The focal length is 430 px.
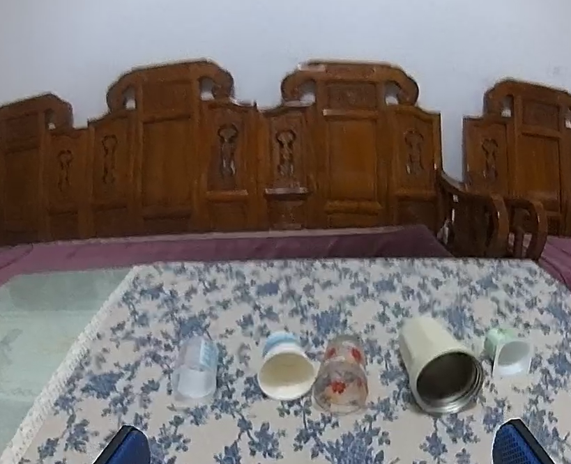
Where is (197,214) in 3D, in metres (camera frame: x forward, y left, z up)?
(1.639, 0.339, 0.074)

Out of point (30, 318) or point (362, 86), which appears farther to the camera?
point (362, 86)

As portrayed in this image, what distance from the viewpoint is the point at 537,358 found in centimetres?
57.1

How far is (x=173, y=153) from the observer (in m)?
1.635

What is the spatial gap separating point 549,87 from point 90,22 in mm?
1977

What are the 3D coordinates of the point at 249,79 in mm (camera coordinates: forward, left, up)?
(1625, 147, 607)

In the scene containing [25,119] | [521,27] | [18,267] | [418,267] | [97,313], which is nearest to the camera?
[97,313]

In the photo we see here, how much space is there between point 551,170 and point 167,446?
5.846 feet

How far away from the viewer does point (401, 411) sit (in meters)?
0.483

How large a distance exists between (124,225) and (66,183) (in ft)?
1.111

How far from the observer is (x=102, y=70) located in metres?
1.622

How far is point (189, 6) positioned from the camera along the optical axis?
1.554 meters

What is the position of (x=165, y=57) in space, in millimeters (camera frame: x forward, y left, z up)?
(1608, 492, 725)

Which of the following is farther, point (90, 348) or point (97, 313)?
point (97, 313)

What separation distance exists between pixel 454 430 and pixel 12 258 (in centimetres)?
165.8

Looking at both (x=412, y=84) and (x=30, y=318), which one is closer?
(x=30, y=318)

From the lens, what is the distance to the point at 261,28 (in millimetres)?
1571

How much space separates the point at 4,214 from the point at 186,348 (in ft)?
5.329

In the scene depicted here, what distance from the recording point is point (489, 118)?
5.188 feet

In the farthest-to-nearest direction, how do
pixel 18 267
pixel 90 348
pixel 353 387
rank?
pixel 18 267, pixel 90 348, pixel 353 387

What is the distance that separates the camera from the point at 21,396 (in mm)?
518

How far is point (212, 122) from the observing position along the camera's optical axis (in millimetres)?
1625

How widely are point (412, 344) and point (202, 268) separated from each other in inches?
22.33
